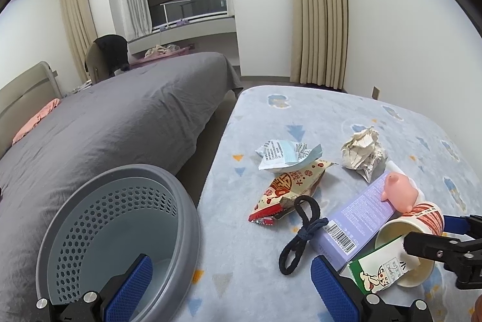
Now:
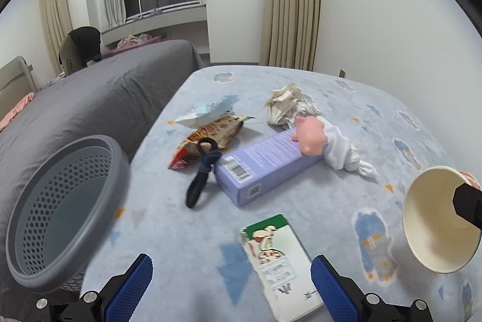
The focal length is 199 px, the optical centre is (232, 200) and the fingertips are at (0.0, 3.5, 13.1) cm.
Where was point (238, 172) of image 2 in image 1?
[344, 242]
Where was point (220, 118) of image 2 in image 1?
[307, 165]
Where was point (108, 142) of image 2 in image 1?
[166, 178]
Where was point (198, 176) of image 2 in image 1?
[296, 242]
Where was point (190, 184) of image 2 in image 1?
[283, 248]
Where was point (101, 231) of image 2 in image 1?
[179, 298]
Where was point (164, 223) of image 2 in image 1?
[255, 291]
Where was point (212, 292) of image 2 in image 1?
out of view
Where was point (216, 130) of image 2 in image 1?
[301, 178]
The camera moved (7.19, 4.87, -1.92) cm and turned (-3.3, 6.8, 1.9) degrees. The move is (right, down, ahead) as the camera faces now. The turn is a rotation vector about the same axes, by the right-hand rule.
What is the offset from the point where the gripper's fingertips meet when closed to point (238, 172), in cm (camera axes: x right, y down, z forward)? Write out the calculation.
Same point in image 1: (344, 242)
Lens distortion: too large to triangulate
Estimated depth ≈ 18.2 cm
Right of the camera = (x - centre x) · depth / focal length = (238 - 232) · 18.2 / 199 = 0.5 cm
Down from the camera = (y - centre y) · depth / focal length = (172 - 200) · 18.2 / 199 = -2.6 cm
From the fingertips = (right, down, depth) - fingertips = (0.5, -2.6, 18.2) - (0.0, 3.5, 13.1) = (0.5, -6.1, 5.1) cm
Between the fingers? no
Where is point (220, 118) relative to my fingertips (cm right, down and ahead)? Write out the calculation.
Same point in image 1: (307, 165)
Lens distortion: small
Corrected for the turn = (307, 165) rotated by (3.3, -6.8, -1.9) degrees = (280, 152)
Shift in x = 280 - 220 = 60 px
Pixels from centre = 280 - 232 = 48 px
Depth = (focal length · move right - pixels from centre · move ahead) / shift = (199 · 7.19 - 48 · (-1.92)) / 60 = (1430.81 - (-92.16)) / 60 = 1522.97 / 60 = 25.4 cm
Right of the camera ≈ -1.6 cm
Down from the camera ≈ -11.1 cm
From the fingertips = (right, down, depth) - fingertips = (-1.6, -11.1, 25.4) - (0.0, 3.5, 13.1) = (-1.6, -14.6, 12.3) cm
Between the fingers? no
